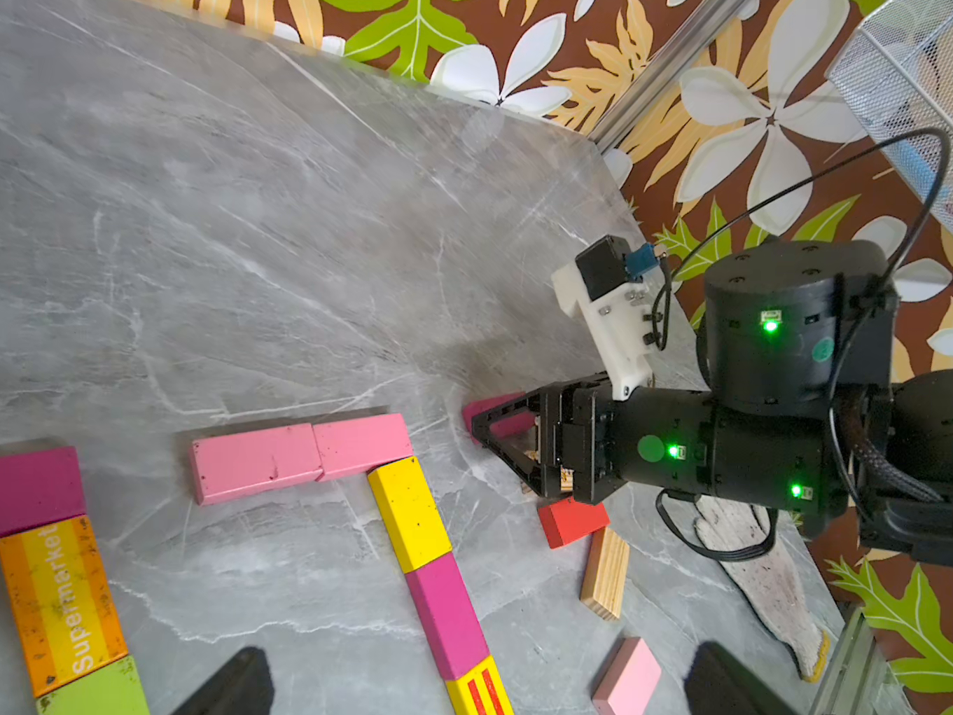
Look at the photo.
How does the arm need to move the fingertips, in the gripper frame, to reach the outer pink block at pixel (623, 694)? Answer in a sentence.

To land the fingertips on the outer pink block at pixel (623, 694), translate the gripper 0.101 m right, 0.226 m down and 0.146 m forward.

The magenta block at pixel (436, 585) closer than 0.08 m to the fingertips? Answer yes or no.

no

What's the z-distance of the yellow block at pixel (68, 624) from the camera? Answer in a sentence.

In this image, the depth of the yellow block at pixel (68, 624) is roughly 0.182 m.

What's the lateral misalignment of the yellow block at pixel (68, 624) relative to the jaws? Answer in a sentence.

With respect to the gripper tips, the lateral displacement of the yellow block at pixel (68, 624) is 0.159 m left.

